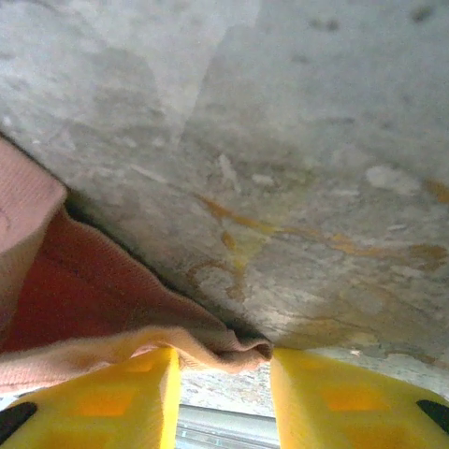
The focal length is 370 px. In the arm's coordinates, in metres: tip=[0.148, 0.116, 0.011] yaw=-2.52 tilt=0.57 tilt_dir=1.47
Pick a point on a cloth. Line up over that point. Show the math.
Cloth: at (35, 303)
Going straight down, the gripper lands at: (226, 363)
Gap right in the picture ~ -0.043 m
Gap up in the picture ~ 0.019 m
Picture right, in the arm's axes = (cos(yaw), sin(yaw)) = (cos(-2.52), sin(-2.52)) = (-0.813, -0.582)
Picture up, in the arm's axes = (-sin(yaw), cos(yaw)) = (0.582, -0.813)
Move = gap right * picture right + gap up * picture up = -0.043 * (-0.813, -0.582) + 0.019 * (0.582, -0.813) = (0.046, 0.010) m
Goal = tip + move = (0.148, 0.116) + (0.046, 0.010) = (0.194, 0.126) m
Distance to move = sqrt(0.046**2 + 0.010**2) = 0.047 m
Lined up already (within 0.02 m)? 0.047 >= 0.02, so no
